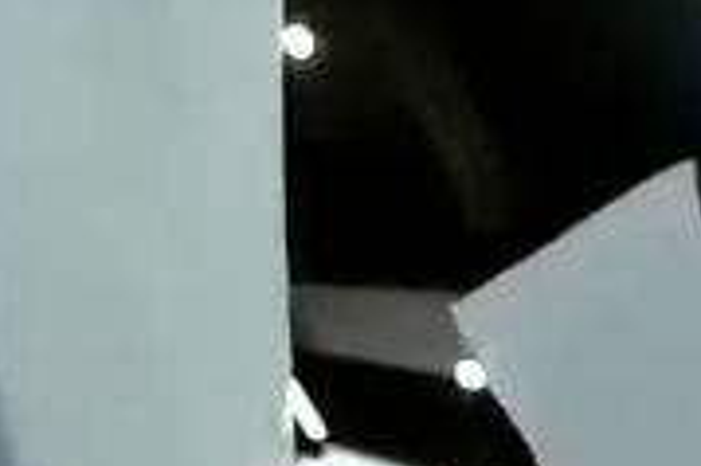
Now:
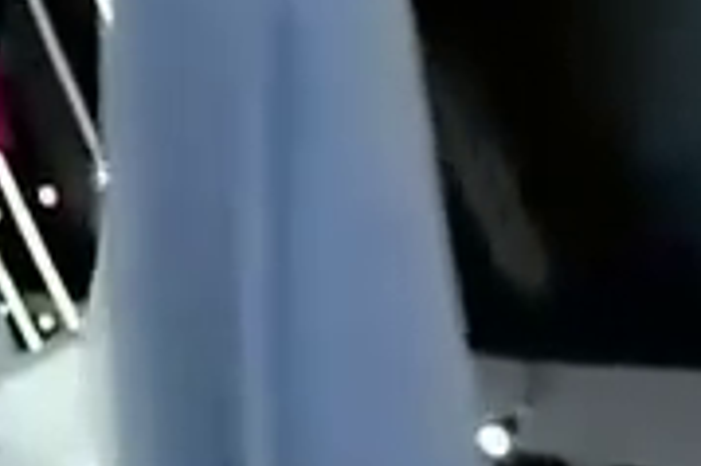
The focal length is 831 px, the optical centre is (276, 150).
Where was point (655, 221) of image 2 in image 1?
[614, 145]
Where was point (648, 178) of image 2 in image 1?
[603, 102]
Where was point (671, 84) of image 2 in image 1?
[620, 8]
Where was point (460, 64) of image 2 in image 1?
[406, 1]
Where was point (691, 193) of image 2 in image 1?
[647, 115]
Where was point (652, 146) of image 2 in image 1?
[604, 71]
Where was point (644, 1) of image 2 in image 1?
out of view
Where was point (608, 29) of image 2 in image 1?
out of view
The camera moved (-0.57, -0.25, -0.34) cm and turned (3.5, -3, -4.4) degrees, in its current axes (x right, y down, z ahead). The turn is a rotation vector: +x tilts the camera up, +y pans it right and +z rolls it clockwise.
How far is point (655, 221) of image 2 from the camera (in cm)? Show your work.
Match in image 1: (614, 145)
Lens distortion: too large to triangulate
Estimated depth ≈ 246.6 cm
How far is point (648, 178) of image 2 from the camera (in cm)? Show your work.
Match in image 1: (603, 102)
Lens distortion: too large to triangulate
Estimated depth ≈ 244.1 cm
